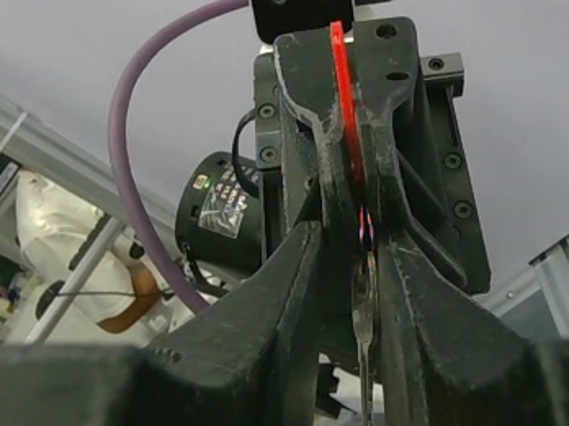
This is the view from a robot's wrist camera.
1. What is the depth value of point <84, 248>? Roughly is fine. Write numbers in words.
eighty-eight centimetres
2. What is the depth value of point <286, 275>? Roughly is fine. Write numbers in words.
eleven centimetres
3. What is the depth value of point <134, 124>? Roughly is fine. Write numbers in words.
sixty-four centimetres
4. What is the depth value of point <491, 80>? Roughly is fine. Write numbers in words.
fifty-nine centimetres
5. What is the depth value of point <172, 162>? Roughly is fine. Write numbers in words.
sixty-seven centimetres
6. What is the depth value of point <533, 136>? Roughly is fine. Write numbers in words.
sixty-three centimetres
